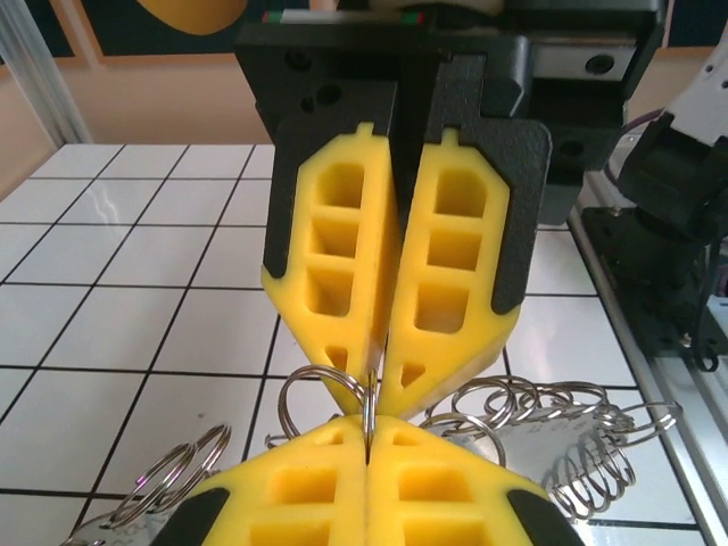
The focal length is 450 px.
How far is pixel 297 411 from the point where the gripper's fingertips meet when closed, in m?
0.270

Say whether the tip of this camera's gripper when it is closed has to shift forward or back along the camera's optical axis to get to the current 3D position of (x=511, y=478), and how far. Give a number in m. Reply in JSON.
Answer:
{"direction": "back", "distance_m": 0.027}

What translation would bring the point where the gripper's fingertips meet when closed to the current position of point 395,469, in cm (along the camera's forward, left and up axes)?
(-2.3, -0.4, 0.4)

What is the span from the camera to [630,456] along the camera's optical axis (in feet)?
1.032

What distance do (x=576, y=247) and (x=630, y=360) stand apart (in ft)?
0.474

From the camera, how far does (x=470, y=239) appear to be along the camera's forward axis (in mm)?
94

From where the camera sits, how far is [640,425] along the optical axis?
1.074ft

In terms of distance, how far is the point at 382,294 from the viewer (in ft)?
0.342

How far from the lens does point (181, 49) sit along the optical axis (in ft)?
2.081

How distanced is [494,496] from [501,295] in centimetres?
4.0

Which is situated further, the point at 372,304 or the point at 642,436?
the point at 642,436

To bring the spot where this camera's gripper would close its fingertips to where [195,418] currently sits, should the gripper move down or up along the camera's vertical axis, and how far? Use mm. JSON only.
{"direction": "down", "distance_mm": 76}

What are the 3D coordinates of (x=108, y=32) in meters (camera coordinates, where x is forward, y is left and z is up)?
(0.624, 0.355, 0.341)

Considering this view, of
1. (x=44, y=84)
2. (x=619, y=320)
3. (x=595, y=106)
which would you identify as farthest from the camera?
(x=44, y=84)

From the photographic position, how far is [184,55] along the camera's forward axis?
63.9 centimetres

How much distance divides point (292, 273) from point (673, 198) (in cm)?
35.7

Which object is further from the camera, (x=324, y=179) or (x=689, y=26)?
(x=689, y=26)

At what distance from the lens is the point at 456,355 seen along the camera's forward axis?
9.2cm

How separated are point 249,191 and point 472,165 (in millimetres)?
513

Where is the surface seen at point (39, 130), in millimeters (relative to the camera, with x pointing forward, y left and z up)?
(680, 493, 222)

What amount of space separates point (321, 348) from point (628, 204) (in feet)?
1.783

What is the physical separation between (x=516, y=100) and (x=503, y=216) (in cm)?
2.4

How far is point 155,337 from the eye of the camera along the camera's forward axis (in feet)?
1.330

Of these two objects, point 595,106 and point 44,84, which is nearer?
point 595,106

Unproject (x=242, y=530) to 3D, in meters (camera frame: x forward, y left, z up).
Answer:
(0.057, 0.015, -0.033)

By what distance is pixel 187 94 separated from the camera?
677 millimetres

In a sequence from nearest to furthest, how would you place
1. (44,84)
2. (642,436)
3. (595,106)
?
(595,106) < (642,436) < (44,84)
